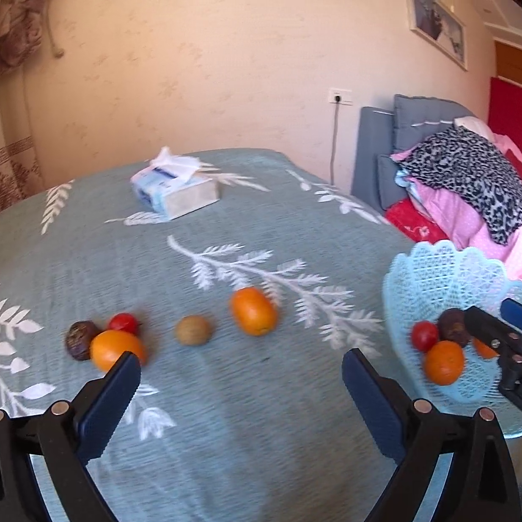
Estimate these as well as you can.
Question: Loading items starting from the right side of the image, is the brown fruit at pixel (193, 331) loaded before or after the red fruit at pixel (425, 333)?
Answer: after

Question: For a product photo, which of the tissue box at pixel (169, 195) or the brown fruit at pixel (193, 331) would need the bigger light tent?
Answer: the tissue box

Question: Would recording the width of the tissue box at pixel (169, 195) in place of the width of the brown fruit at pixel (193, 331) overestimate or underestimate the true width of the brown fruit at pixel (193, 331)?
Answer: overestimate

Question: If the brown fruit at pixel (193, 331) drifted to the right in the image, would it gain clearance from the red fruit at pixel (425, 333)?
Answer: no

